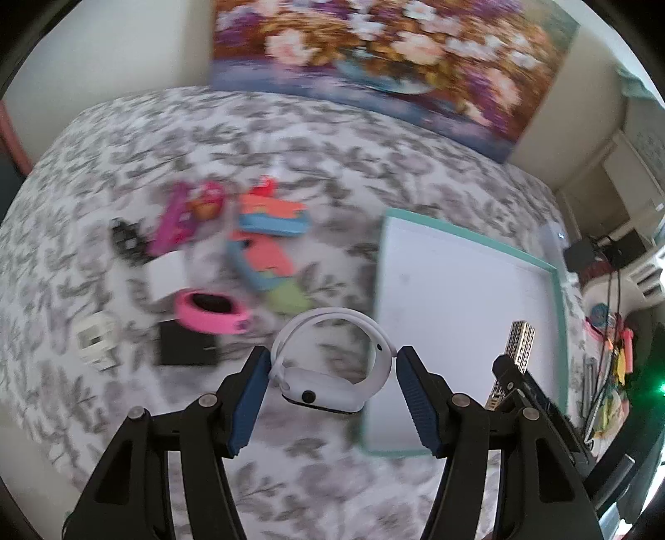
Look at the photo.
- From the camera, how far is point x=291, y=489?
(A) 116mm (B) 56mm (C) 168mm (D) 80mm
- (C) 168mm
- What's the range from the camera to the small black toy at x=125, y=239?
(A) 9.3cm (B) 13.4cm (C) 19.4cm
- (C) 19.4cm
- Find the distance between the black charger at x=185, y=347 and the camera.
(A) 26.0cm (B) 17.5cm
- (B) 17.5cm
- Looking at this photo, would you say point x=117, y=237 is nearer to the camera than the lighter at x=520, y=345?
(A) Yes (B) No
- (B) No
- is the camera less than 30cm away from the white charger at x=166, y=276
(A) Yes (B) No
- (A) Yes
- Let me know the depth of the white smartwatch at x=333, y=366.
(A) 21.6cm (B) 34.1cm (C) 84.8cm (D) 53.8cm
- (A) 21.6cm
